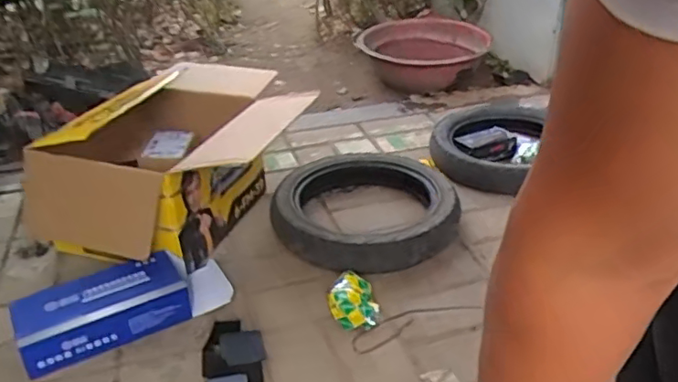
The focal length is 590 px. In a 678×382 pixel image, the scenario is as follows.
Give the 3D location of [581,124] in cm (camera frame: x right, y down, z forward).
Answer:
(10.7, -2.9, 25.8)

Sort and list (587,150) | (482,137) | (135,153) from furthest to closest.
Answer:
(482,137), (135,153), (587,150)

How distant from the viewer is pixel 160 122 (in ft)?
3.775

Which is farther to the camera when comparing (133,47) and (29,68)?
(133,47)

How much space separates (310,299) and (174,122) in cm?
47.0

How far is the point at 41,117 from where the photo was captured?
141.4 cm

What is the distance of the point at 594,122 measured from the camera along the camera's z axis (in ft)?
0.826

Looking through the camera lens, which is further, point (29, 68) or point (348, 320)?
point (29, 68)

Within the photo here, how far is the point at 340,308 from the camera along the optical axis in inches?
34.60

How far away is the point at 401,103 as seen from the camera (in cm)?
165.9

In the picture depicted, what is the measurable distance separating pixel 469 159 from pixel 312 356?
0.583 metres

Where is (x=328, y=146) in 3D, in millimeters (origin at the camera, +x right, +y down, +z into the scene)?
(-26, -109, 1441)

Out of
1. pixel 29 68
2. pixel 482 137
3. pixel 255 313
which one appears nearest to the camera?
pixel 255 313

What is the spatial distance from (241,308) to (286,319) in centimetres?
7.9

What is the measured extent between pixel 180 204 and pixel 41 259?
0.314 m

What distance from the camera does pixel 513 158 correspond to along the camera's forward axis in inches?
50.63

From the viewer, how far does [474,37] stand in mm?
1782

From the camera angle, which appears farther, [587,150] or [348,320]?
[348,320]

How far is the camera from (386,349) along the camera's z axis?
0.849 m

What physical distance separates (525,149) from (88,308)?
92.6 cm

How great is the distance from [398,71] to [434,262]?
813 millimetres

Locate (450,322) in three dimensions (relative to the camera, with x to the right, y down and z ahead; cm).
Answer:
(17.1, 20.1, 89.8)

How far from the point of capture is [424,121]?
1.517 meters
